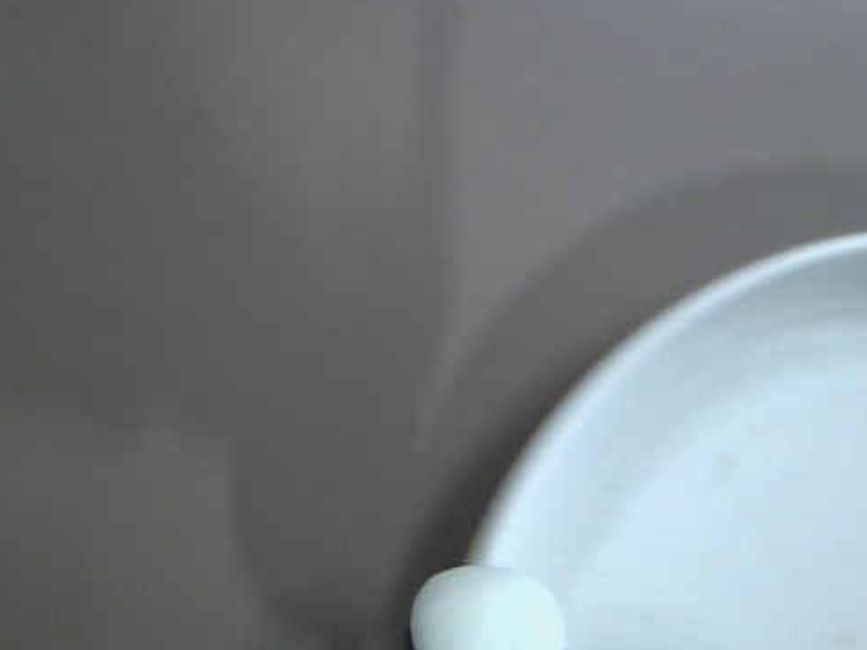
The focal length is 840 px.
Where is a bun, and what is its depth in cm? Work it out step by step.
Position in the image: (486, 616)
Opposite edges: (412, 609), (560, 609)
Span in the image = 560 - 412 = 148 px
Real span ≈ 2.7 cm
Depth = focal length * real span / span in the image = 840 * 2.7 / 148 = 15.3 cm
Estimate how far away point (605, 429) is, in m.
0.189
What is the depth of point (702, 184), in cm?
20.6
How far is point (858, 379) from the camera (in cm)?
20.4
